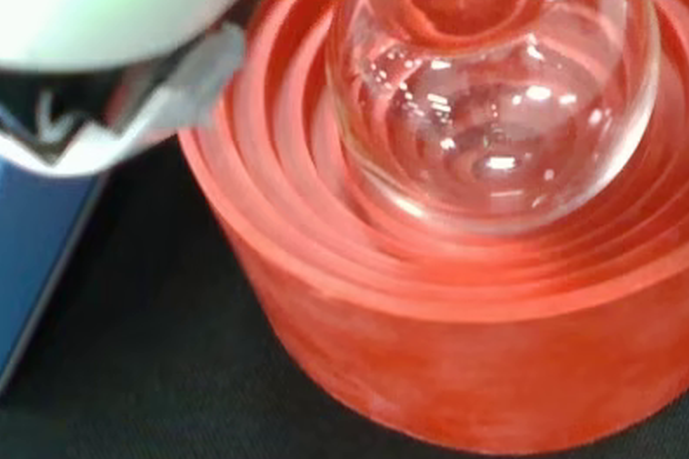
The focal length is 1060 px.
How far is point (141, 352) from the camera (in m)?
0.189
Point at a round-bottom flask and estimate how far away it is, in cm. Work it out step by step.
Location: (491, 82)
Opposite edges: (329, 77), (655, 77)
Size in the image = 655 - 329 = 326 px
Real size ≈ 4.8 cm
Distance from the camera = focal length · real size / size in the image = 1060 · 4.8 / 326 = 15.6 cm
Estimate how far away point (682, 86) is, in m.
0.161
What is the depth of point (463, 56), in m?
0.147
